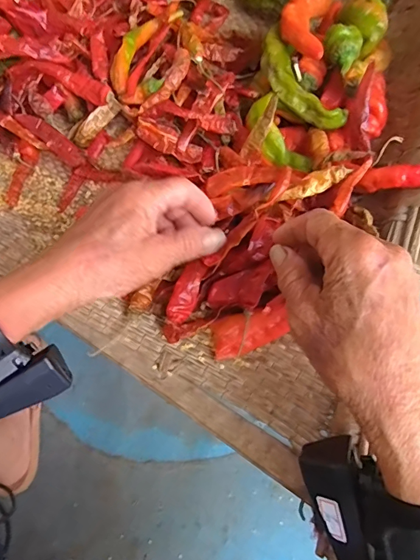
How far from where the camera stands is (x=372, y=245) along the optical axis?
211 millimetres

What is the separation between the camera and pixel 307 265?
0.818ft

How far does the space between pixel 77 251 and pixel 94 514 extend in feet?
1.840

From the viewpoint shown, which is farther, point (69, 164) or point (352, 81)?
point (69, 164)

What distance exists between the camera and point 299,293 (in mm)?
234

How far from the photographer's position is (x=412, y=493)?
0.189 m

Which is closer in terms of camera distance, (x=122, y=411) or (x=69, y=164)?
(x=69, y=164)

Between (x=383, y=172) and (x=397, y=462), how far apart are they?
22.0 centimetres

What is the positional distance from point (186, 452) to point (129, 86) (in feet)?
1.801

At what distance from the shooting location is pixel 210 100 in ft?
1.332

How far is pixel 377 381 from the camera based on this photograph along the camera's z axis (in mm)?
196

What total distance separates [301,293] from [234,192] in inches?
5.78

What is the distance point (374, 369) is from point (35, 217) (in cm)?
32.9

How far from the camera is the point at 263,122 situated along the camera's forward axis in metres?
0.372

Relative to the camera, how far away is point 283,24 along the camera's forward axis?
1.248ft

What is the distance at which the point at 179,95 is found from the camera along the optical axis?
410mm

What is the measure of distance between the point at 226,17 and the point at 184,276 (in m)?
0.341

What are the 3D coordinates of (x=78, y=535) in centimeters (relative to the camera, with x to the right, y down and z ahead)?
(-20.1, 39.0, 64.9)

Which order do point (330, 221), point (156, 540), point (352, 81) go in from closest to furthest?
1. point (330, 221)
2. point (352, 81)
3. point (156, 540)

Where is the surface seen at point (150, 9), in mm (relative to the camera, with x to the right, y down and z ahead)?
(-64, -294, 461)

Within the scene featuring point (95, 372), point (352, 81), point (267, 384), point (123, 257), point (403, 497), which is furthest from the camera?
point (95, 372)

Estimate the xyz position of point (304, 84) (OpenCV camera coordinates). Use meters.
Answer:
(0.087, -0.179, 0.389)

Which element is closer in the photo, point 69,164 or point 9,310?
point 9,310
